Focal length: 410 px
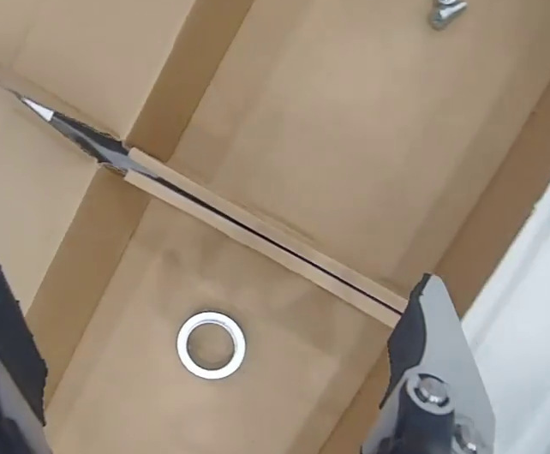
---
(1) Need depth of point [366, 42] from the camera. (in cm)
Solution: Around 30.0 cm.
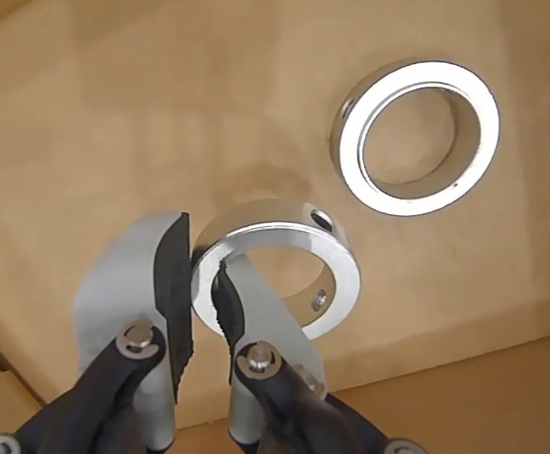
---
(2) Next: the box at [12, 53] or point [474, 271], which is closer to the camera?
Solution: The box at [12, 53] is nearer.
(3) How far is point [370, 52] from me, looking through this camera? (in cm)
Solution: Depth: 14.2 cm.
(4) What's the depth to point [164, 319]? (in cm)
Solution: Close to 9.0 cm.
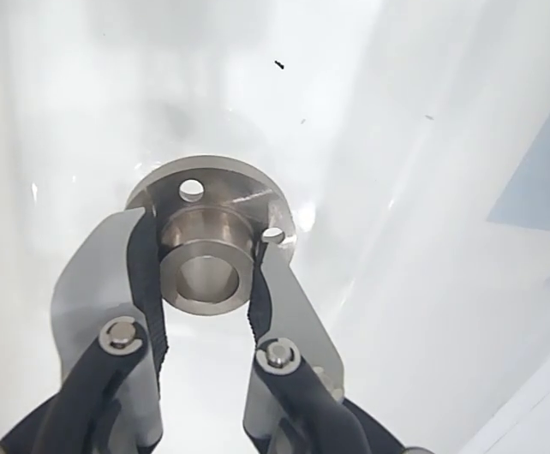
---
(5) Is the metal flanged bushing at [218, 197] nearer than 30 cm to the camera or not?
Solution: Yes
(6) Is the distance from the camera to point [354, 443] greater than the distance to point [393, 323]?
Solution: No
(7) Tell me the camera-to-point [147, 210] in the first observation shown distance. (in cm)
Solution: 30.1 cm or so.
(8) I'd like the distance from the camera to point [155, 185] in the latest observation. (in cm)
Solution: It's roughly 12.2 cm from the lens.
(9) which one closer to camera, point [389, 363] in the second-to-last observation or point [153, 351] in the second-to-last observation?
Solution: Point [153, 351] in the second-to-last observation is closer to the camera.
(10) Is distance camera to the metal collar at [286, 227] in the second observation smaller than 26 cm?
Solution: Yes
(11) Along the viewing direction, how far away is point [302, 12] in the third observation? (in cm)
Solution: 16.0 cm from the camera.
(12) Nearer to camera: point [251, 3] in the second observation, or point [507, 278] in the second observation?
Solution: Point [251, 3] in the second observation.
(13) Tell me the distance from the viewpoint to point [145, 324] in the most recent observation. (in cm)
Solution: Looks like 9.0 cm.
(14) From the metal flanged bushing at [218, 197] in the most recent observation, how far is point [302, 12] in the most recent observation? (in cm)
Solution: Around 8.4 cm, point to point.
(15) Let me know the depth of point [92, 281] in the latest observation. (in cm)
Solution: 9.2 cm from the camera.
